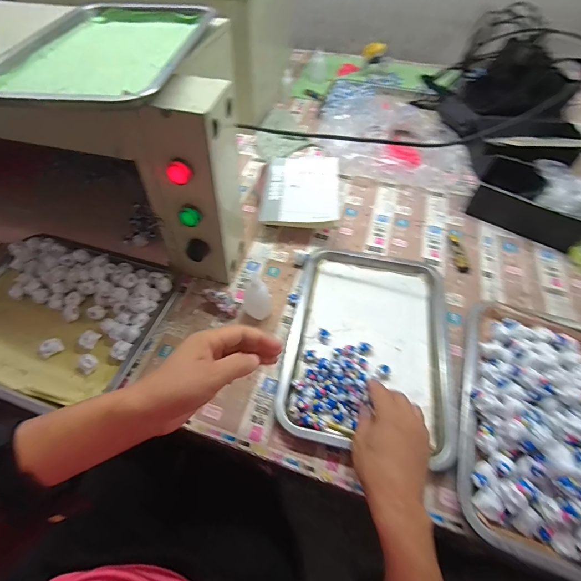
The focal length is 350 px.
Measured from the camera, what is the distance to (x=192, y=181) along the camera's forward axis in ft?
1.331

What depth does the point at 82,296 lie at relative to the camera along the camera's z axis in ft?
1.708

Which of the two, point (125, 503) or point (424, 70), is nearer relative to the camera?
point (125, 503)

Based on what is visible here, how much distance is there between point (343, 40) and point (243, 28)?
182.1 cm

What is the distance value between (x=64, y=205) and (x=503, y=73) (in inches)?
39.97

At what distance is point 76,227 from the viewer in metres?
0.714

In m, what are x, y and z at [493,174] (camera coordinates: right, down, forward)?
(0.361, -0.210, 0.652)

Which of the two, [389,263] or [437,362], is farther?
[389,263]

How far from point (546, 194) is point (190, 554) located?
30.46 inches

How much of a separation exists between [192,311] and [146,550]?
325 millimetres

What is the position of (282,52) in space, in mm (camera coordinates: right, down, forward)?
(-26, -689, 990)

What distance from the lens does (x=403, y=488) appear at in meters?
0.335

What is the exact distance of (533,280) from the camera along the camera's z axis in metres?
0.600

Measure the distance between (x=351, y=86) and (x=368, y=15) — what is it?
151.1 cm

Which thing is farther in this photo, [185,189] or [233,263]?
[233,263]

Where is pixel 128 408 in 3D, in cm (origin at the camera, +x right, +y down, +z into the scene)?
(-13.1, 9.5, 27.2)

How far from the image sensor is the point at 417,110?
0.773m

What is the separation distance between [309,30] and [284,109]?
1.755 m

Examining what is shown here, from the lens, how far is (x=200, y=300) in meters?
0.536

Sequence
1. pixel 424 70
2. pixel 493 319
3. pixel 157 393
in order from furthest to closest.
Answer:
pixel 424 70 > pixel 493 319 > pixel 157 393

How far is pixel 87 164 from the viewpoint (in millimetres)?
666

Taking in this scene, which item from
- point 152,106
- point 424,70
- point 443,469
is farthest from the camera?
point 424,70

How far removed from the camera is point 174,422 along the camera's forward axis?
0.966 ft
